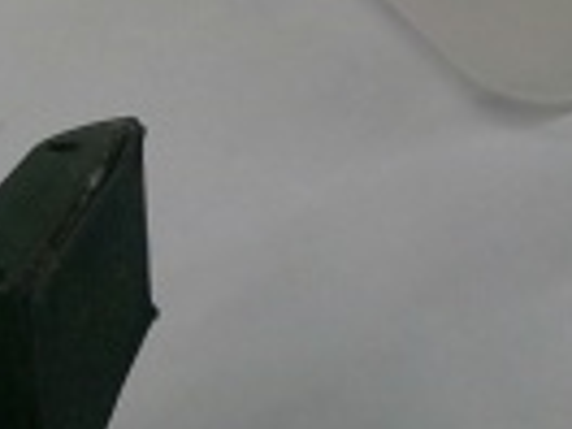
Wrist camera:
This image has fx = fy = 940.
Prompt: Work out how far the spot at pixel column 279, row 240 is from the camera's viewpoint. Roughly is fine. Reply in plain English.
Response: The z-distance from the camera to the spot at pixel column 279, row 240 is 19 centimeters.

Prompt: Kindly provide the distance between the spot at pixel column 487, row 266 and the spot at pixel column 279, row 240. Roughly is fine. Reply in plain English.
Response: The spot at pixel column 487, row 266 and the spot at pixel column 279, row 240 are 4 centimeters apart.

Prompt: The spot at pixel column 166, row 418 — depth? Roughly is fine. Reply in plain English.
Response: The spot at pixel column 166, row 418 sits 17 centimeters from the camera.

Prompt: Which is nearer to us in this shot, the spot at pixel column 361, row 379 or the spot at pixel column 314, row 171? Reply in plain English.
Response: The spot at pixel column 361, row 379 and the spot at pixel column 314, row 171 differ in depth, and the closer of them is the spot at pixel column 361, row 379.

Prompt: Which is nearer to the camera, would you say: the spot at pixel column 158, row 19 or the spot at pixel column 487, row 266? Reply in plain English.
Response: Between the spot at pixel column 158, row 19 and the spot at pixel column 487, row 266, the one closer to the camera is the spot at pixel column 487, row 266.

